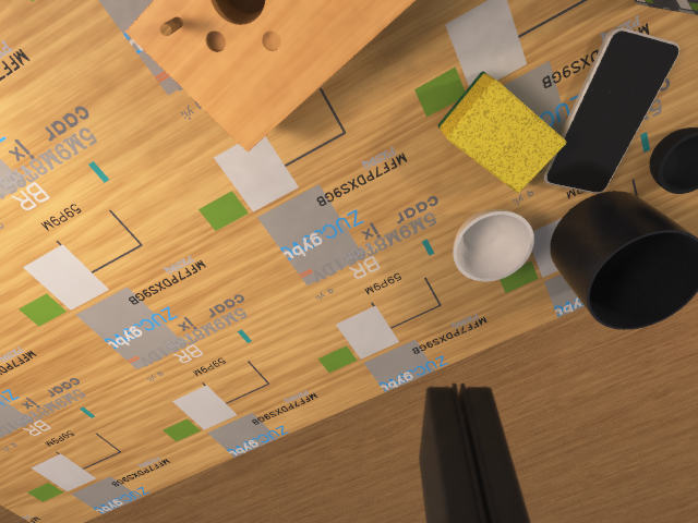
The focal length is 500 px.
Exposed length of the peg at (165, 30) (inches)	1.4
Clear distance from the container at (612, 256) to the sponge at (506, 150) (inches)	3.2
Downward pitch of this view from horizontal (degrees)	57
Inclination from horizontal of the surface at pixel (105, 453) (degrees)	0
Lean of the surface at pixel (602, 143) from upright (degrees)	90
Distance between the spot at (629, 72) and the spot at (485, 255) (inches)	8.3
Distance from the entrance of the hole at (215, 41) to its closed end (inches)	0.3
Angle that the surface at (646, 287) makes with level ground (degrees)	89
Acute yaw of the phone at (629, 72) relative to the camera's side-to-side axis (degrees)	77
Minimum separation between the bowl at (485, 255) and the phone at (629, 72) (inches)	1.7
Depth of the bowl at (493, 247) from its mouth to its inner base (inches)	1.4
